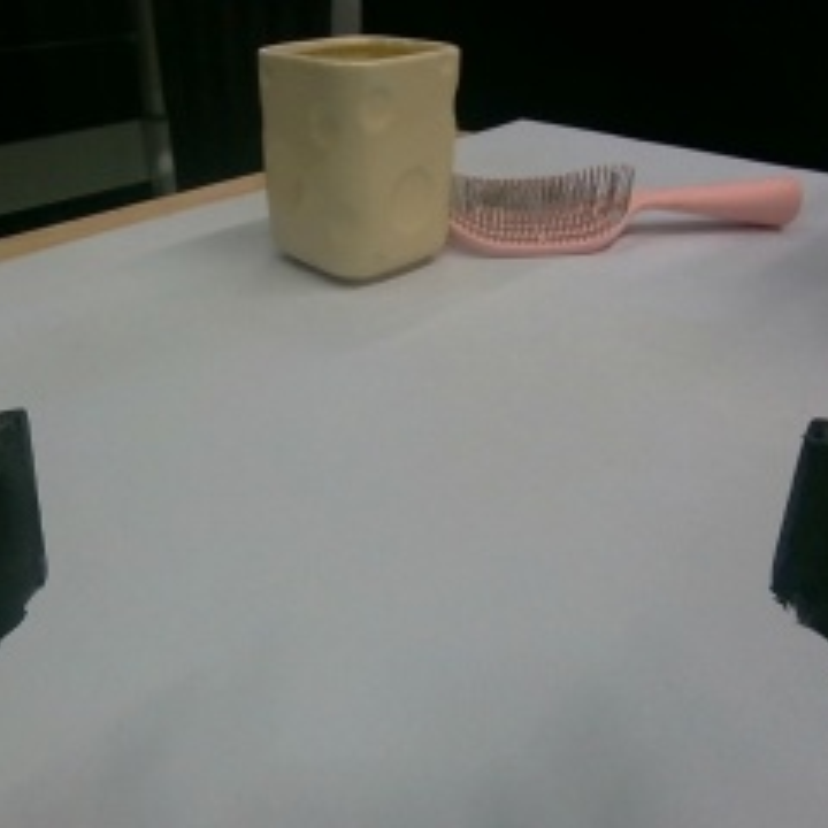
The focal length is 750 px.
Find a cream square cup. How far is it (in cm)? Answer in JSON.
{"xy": [357, 91], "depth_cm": 34.0}
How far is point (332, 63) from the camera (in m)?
0.34
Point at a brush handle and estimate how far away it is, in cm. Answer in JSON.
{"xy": [750, 201], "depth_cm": 45.0}
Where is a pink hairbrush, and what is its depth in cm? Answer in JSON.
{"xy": [560, 215], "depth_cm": 44.9}
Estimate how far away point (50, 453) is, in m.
0.28
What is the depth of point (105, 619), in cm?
20.8
